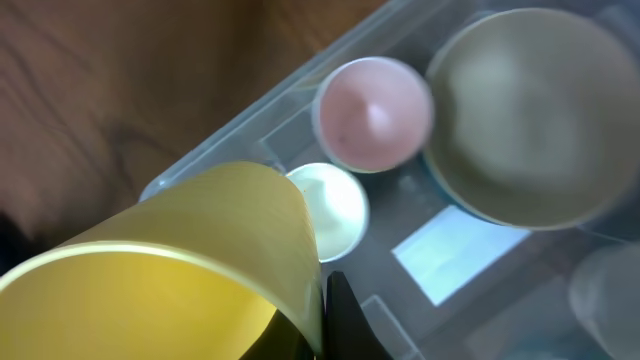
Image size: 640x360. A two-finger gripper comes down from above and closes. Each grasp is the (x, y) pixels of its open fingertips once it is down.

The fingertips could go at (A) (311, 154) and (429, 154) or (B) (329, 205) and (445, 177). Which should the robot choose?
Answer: A

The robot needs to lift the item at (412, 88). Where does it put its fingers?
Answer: [[318, 163], [433, 133]]

